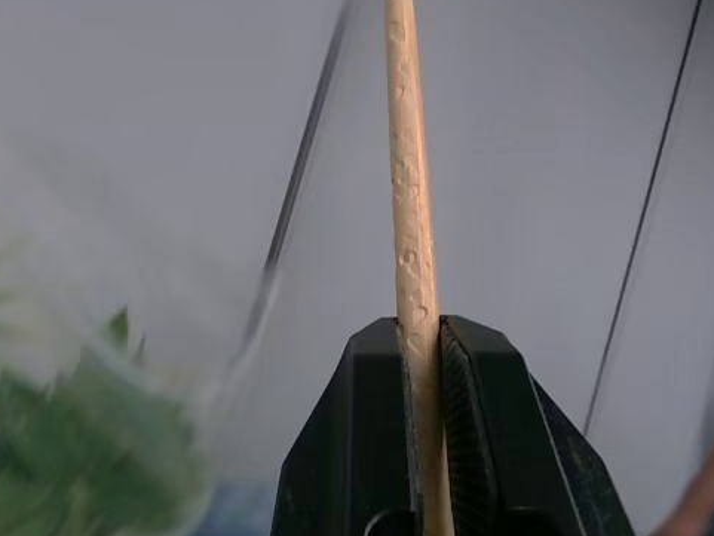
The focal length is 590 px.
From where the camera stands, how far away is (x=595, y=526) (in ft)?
0.19

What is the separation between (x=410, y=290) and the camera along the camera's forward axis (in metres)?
0.10

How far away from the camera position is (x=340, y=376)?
0.07 meters

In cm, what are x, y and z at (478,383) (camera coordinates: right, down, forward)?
(1.5, 1.4, 7.1)

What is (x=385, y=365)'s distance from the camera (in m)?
0.07

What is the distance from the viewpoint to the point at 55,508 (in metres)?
0.25

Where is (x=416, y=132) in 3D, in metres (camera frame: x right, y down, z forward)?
(0.011, -0.025, 0.109)

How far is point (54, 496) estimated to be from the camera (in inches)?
9.79

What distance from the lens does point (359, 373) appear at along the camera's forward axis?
0.07m

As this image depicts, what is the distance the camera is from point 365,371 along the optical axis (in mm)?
73

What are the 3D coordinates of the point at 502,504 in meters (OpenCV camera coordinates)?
(0.015, 0.024, 0.058)

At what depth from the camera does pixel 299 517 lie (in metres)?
0.06
